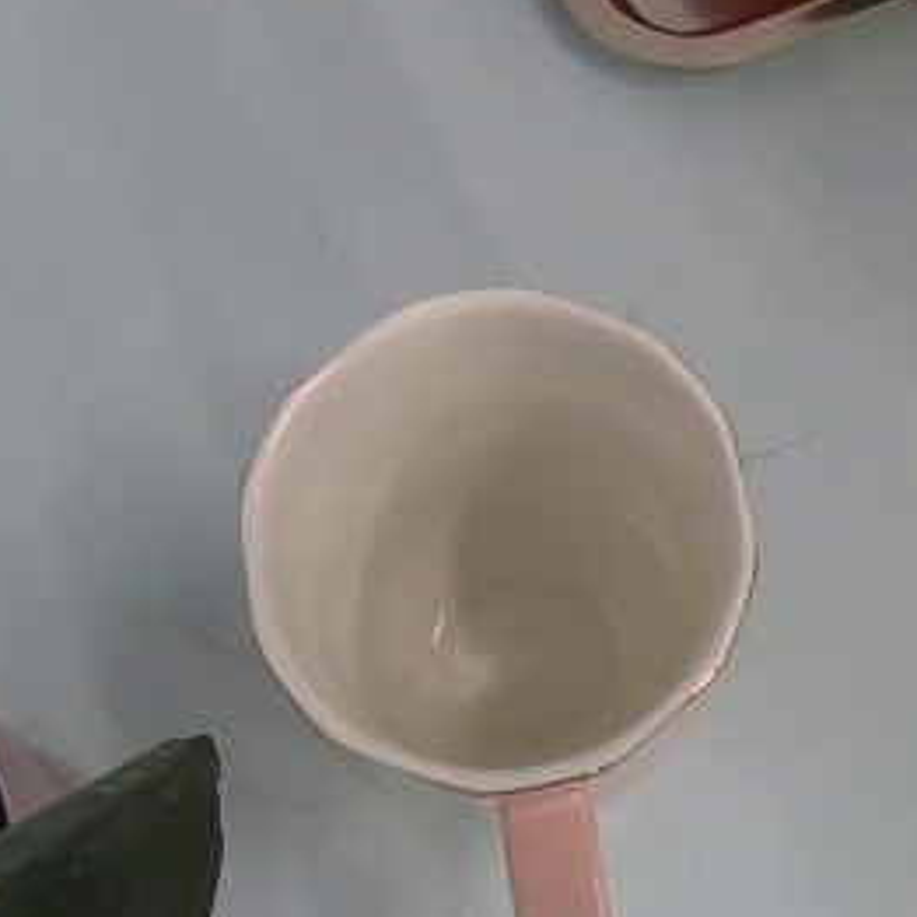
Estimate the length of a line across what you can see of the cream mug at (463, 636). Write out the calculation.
True span ~ 7.1 cm
Edges: (249, 568), (683, 706)
Span in pixels = sqrt((683 - 249)**2 + (706 - 568)**2) = 455 px
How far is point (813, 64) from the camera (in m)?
0.375
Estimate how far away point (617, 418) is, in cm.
24.4
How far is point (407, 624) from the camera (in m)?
0.305
